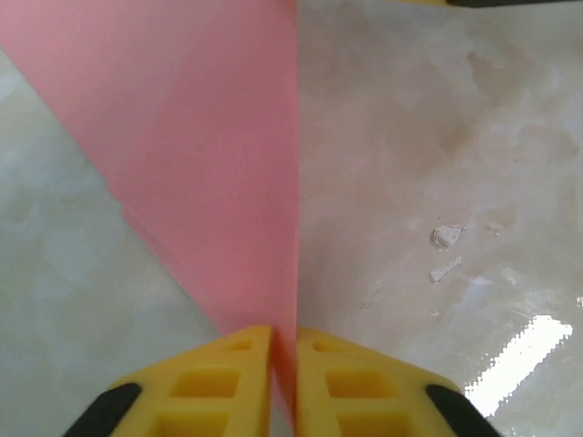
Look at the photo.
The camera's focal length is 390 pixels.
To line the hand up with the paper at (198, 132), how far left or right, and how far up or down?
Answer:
0.027 meters left, then 0.038 meters up
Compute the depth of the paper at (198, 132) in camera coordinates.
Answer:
0.123 meters
